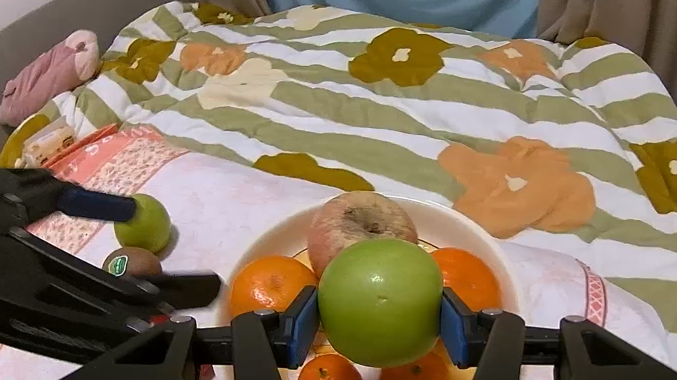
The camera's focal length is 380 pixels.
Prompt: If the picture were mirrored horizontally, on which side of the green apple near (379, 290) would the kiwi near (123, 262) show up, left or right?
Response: right

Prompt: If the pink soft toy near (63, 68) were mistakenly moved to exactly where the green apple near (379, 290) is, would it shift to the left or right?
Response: right

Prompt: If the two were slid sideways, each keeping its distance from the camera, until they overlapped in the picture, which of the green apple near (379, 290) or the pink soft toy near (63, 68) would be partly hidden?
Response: the pink soft toy

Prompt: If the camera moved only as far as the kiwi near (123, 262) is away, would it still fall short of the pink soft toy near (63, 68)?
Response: yes

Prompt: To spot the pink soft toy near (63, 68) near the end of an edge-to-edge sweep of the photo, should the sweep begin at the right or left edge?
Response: right

